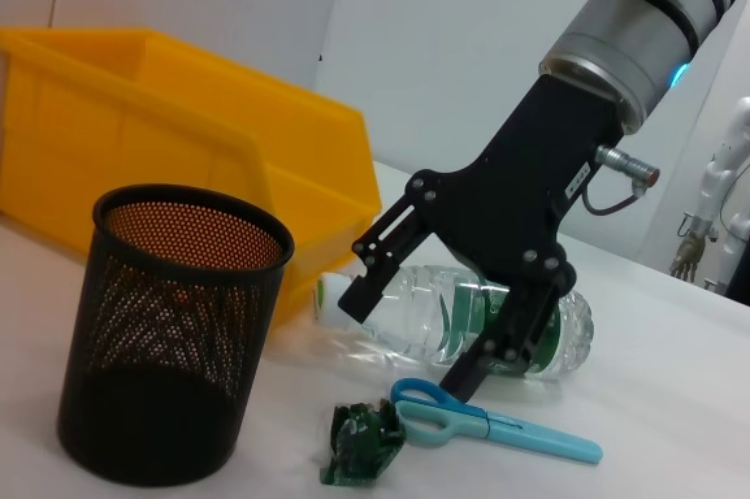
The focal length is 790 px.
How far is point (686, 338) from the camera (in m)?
0.672
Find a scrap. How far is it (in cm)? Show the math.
Position in the image: (365, 445)
Edges: (331, 436), (399, 452)
Apparent span = sqrt((399 - 331)^2 + (452 - 436)^2) = 70 px
Real span ≈ 3.3 cm
Depth = focal length * real span / apparent span = 790 * 3.3 / 70 = 37.2 cm
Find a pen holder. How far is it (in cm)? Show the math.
Position in the image: (170, 358)
Edges: (76, 321), (261, 353)
Apparent span = sqrt((261 - 76)^2 + (353 - 321)^2) = 188 px
Real span ≈ 7.5 cm
Depth = focal length * real span / apparent span = 790 * 7.5 / 188 = 31.5 cm
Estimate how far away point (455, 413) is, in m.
0.439
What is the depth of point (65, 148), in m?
0.471
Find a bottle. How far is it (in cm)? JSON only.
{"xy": [416, 311], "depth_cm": 47.3}
